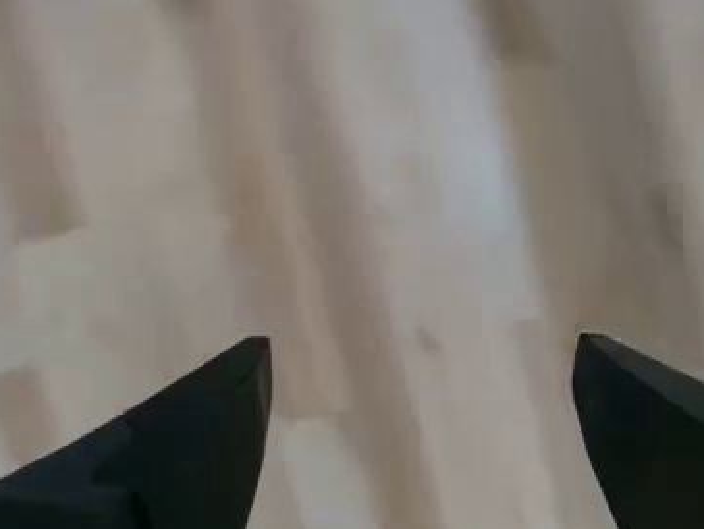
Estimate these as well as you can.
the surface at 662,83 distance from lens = 0.362 m
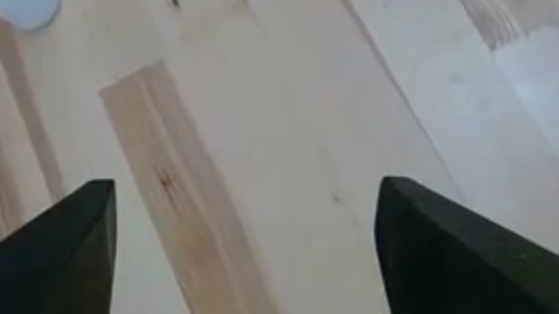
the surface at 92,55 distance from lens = 0.342 m
